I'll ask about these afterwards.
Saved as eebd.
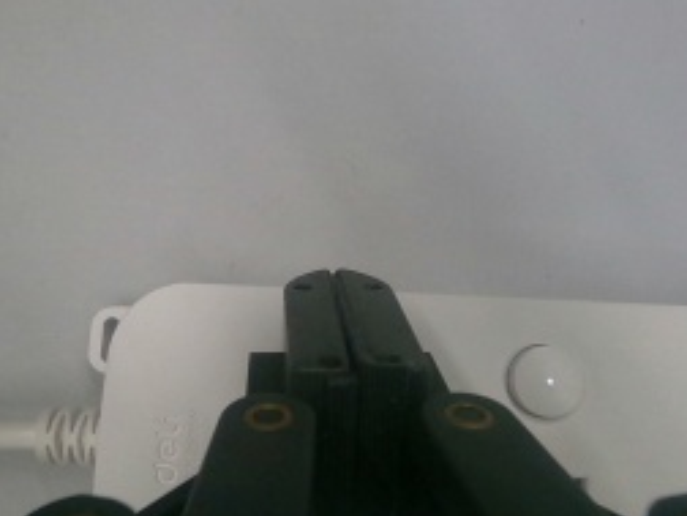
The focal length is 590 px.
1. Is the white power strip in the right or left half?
right
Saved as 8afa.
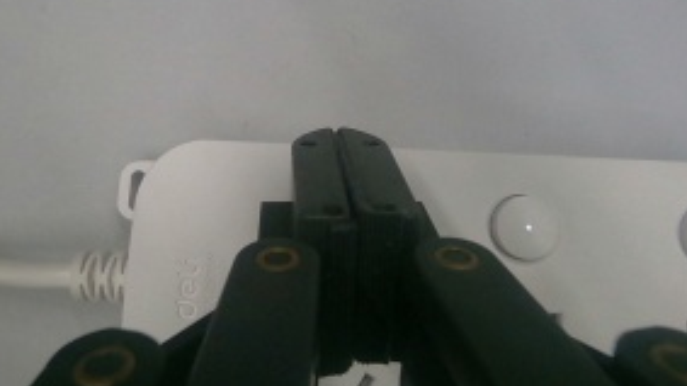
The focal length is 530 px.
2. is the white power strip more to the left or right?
right
